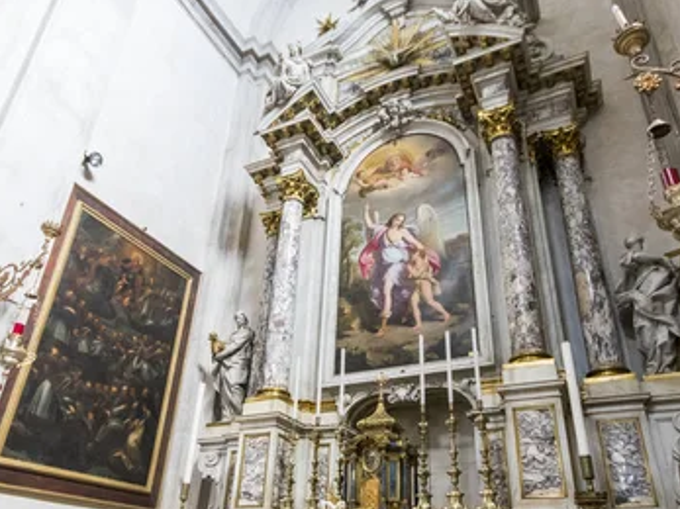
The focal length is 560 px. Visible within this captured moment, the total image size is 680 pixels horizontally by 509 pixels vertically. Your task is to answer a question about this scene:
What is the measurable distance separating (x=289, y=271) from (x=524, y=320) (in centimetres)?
241

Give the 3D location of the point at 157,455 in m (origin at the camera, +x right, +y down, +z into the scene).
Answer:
(-1.69, 1.88, 5.14)

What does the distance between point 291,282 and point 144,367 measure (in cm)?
159

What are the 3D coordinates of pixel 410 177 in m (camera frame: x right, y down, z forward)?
(0.74, -0.79, 5.88)

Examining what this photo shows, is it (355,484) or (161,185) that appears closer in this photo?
(355,484)

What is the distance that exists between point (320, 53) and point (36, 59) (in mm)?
3442

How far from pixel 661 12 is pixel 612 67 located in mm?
631

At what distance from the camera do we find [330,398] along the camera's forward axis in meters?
4.97

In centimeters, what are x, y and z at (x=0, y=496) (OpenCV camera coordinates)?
(-240, 172, 393)

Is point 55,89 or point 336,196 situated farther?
point 336,196

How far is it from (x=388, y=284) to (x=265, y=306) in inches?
51.1

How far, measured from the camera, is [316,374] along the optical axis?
5.16m

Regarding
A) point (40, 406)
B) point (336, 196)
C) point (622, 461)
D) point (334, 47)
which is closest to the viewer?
point (622, 461)

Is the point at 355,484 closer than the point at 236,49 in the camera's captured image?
Yes

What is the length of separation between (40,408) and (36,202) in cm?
166

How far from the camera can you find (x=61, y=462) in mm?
4341

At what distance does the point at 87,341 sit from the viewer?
4.82 meters

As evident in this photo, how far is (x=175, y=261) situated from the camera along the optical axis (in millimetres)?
6010

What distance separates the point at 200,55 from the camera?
7772 mm

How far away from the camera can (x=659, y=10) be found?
17.9 feet

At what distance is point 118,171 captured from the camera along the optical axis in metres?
5.78

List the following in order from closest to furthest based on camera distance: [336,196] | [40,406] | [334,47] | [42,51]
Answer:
[40,406], [42,51], [336,196], [334,47]

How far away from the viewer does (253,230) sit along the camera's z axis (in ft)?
22.9
